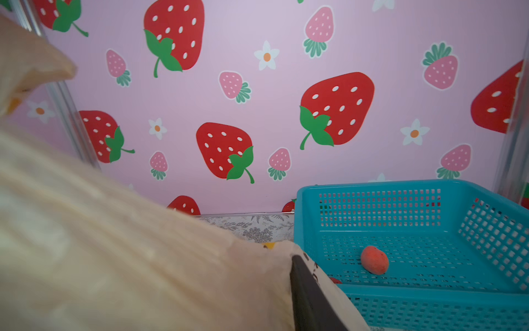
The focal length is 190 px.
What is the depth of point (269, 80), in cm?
49.3
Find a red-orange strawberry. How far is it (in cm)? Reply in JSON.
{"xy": [224, 143], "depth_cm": 56.7}
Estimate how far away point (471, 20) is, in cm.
38.9
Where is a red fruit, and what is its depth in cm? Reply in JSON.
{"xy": [337, 100], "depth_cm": 48.0}
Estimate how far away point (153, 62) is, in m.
0.526
